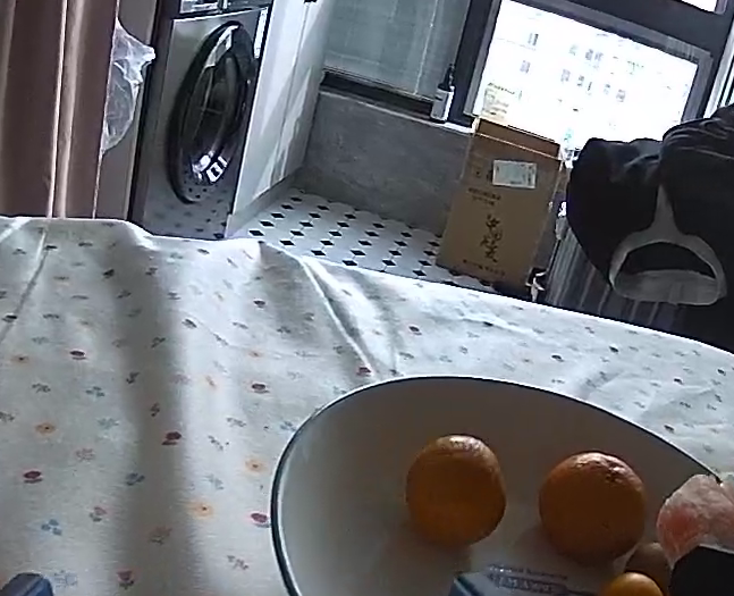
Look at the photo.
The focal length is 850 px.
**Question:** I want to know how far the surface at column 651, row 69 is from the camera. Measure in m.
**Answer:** 2.757 m.

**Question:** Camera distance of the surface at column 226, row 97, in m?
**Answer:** 1.983 m.

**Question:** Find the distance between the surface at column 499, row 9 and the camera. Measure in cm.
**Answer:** 278.3 cm.

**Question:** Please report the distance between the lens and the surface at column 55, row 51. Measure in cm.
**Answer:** 112.0 cm.

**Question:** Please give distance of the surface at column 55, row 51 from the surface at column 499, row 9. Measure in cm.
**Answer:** 199.9 cm.

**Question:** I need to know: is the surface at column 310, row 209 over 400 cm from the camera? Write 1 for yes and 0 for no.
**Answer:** 0

